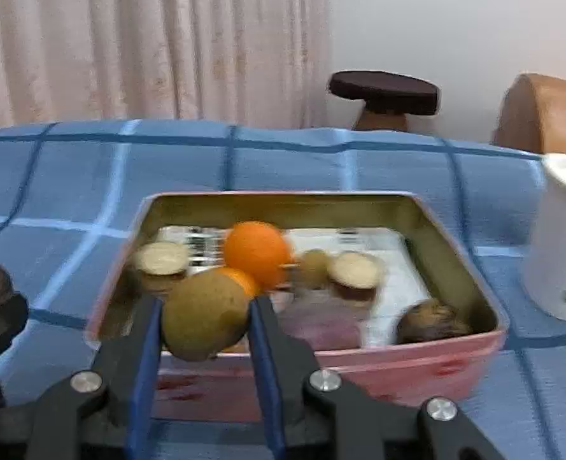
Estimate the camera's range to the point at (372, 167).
Depth: 33.4 centimetres.

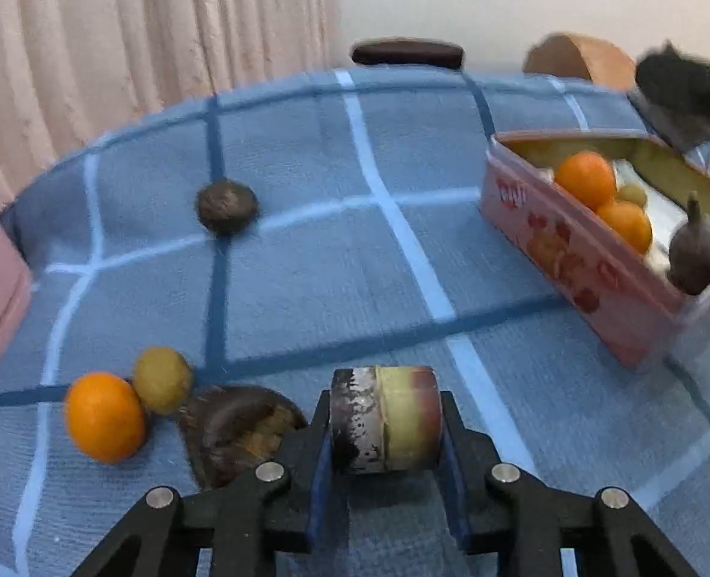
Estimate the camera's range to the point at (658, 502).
Depth: 8.7 centimetres.

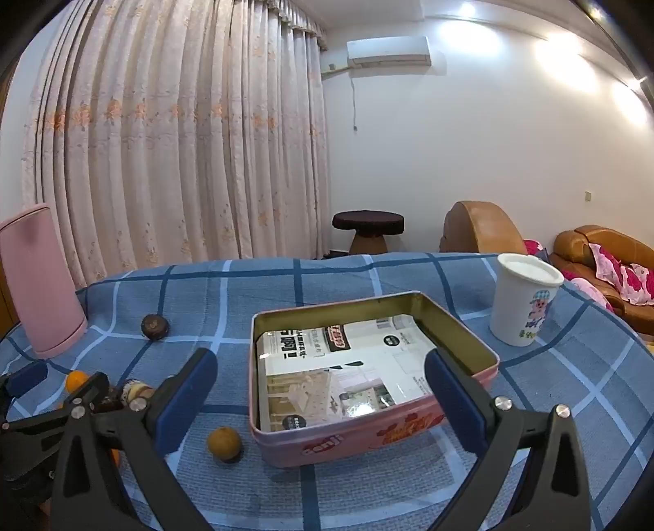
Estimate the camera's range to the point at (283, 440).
Depth: 12.7 centimetres.

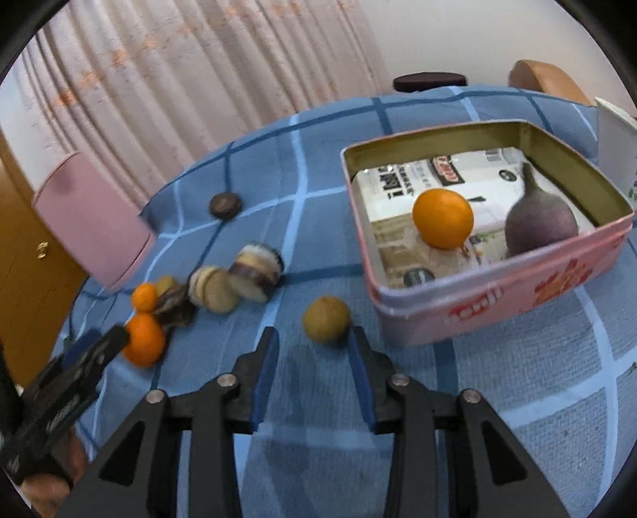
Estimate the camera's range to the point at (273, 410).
Depth: 11.5 centimetres.

